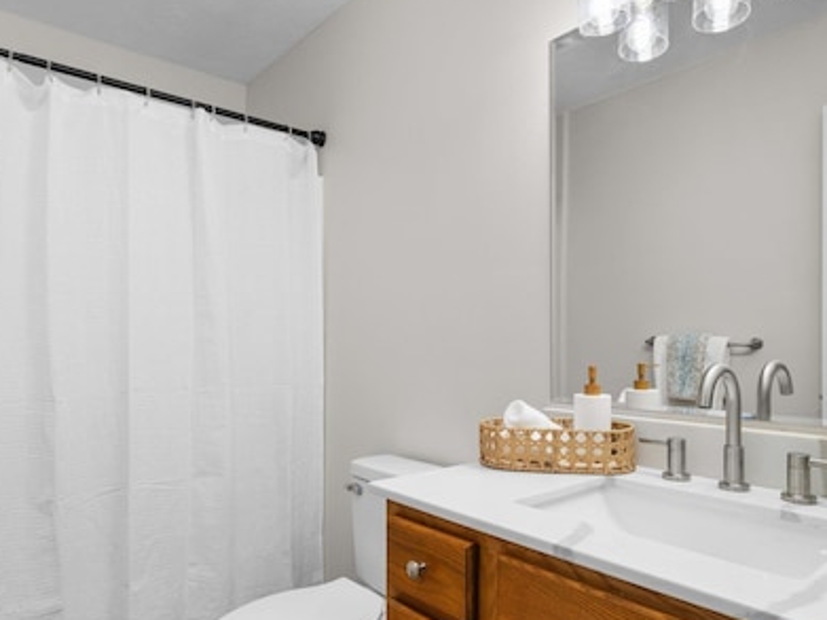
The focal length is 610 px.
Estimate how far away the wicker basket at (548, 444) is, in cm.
130.8
